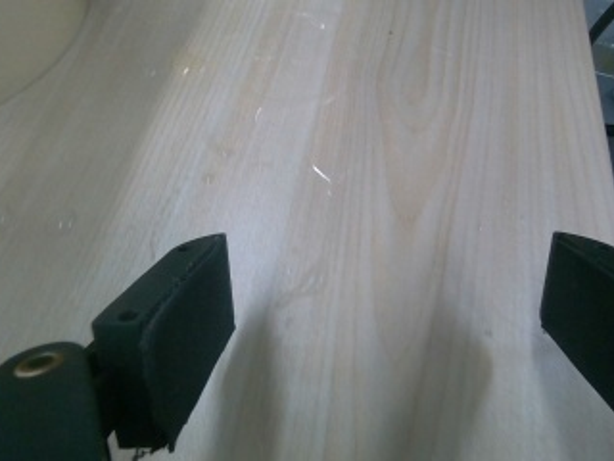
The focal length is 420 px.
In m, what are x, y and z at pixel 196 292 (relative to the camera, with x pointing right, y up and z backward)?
(-0.021, -0.012, -0.083)

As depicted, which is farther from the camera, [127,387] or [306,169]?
[306,169]

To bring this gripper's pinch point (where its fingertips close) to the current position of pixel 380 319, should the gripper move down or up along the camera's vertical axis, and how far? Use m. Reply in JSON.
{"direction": "down", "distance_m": 0.019}

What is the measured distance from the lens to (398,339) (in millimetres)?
118

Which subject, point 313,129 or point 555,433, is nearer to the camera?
point 555,433

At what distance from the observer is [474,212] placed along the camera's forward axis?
136 mm

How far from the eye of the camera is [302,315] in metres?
0.121

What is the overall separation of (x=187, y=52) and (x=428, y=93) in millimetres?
96

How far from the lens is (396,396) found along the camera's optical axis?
111mm

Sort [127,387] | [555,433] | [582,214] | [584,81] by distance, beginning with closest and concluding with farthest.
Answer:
[127,387], [555,433], [582,214], [584,81]

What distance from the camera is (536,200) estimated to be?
0.451 ft

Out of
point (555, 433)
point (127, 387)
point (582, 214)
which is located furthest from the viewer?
point (582, 214)

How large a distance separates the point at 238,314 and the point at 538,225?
101 millimetres

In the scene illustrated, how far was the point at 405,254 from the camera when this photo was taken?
0.129 metres

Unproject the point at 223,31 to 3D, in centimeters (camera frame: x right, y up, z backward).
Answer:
(-3.4, 8.1, -17.3)

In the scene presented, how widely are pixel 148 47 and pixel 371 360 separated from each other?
0.144m

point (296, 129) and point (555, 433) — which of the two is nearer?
point (555, 433)

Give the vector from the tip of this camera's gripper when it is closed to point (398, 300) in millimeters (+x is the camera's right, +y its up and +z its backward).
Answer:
(7, -13, -11)

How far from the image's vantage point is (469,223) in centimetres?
13.4

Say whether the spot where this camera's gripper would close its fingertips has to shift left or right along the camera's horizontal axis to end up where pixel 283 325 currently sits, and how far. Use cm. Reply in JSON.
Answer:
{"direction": "left", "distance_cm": 2.7}

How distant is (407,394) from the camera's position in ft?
0.364

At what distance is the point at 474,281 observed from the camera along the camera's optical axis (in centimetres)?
12.5

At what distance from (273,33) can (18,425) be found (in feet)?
0.522

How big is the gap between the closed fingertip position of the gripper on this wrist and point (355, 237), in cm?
2.1

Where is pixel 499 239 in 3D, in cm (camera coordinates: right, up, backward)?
(6.3, -0.3, -13.1)

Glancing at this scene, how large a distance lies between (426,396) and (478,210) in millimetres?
63

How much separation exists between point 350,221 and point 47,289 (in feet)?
0.296
